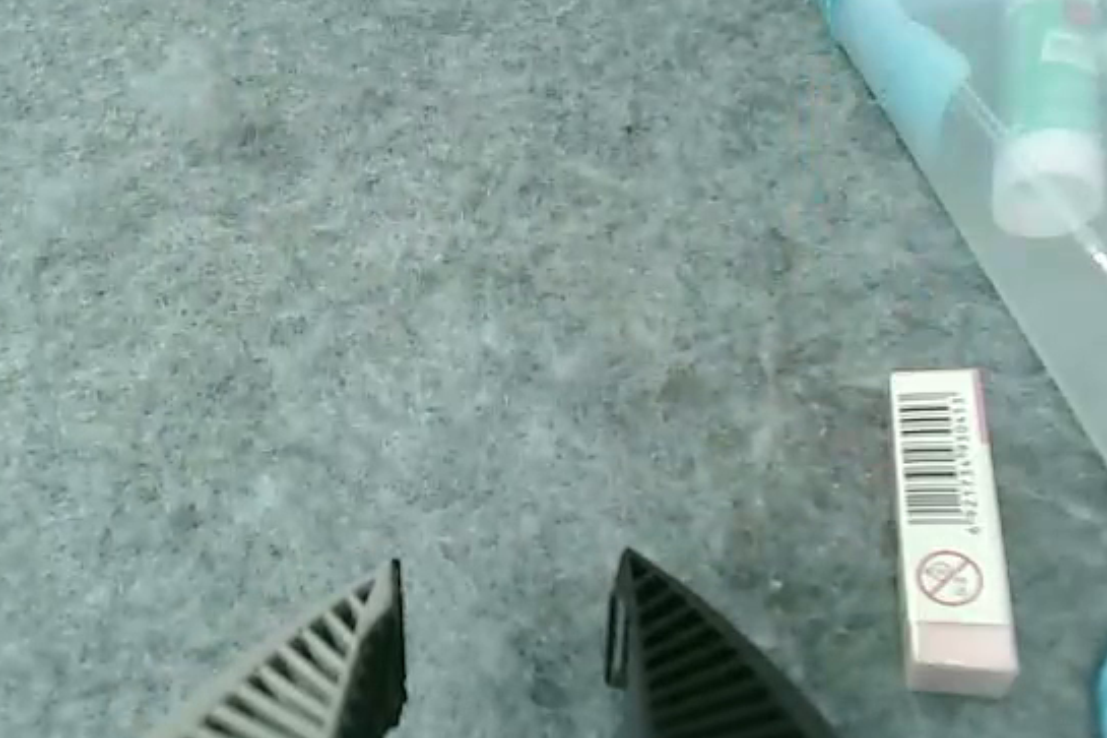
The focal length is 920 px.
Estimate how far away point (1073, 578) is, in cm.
15.9
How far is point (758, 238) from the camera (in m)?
0.194
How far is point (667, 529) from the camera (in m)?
0.170
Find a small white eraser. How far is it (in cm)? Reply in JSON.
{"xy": [959, 629], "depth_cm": 14.7}
